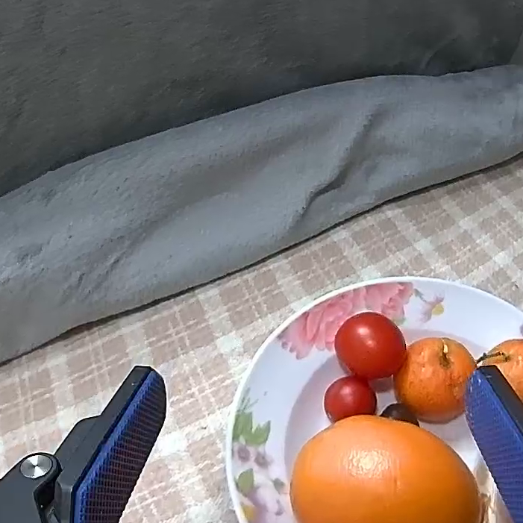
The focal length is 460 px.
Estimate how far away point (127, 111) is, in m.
0.23
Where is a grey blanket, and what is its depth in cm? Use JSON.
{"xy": [131, 57], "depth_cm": 21.1}
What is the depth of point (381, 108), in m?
0.30
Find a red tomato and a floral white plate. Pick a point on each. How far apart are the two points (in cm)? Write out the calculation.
Red tomato: pixel (368, 344), depth ~ 20.2 cm
Floral white plate: pixel (277, 411), depth ~ 19.4 cm
Difference in the image plane ~ 5.0 cm
Depth difference = 20.2 - 19.4 = 0.8 cm
Total distance = sqrt(difference in the image plane**2 + depth difference**2) = sqrt(5.0**2 + 0.8**2) = 5.1 cm
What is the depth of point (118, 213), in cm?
22.9
